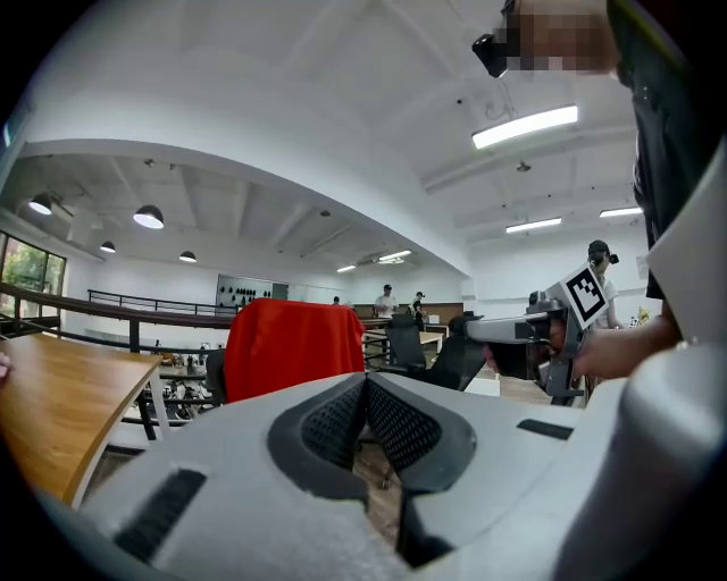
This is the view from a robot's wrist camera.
what is distance of the red garment located at <294, 345> to the camera
In m, please. Number only.
0.39
Looking at this photo, is pixel <304, 320> farther from the camera than pixel <208, 333>? Answer yes or no.
no
Calculate the distance from pixel <397, 355> to the red garment located at <294, 345>. In m, please. Number only.
1.67
